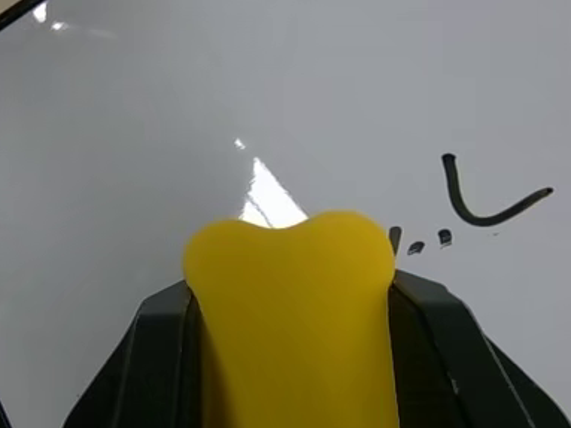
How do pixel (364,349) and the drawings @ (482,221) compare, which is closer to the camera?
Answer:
pixel (364,349)
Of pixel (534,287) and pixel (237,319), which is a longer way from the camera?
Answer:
pixel (534,287)
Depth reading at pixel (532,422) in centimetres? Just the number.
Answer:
6.6
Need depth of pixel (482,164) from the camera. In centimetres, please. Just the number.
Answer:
12.5
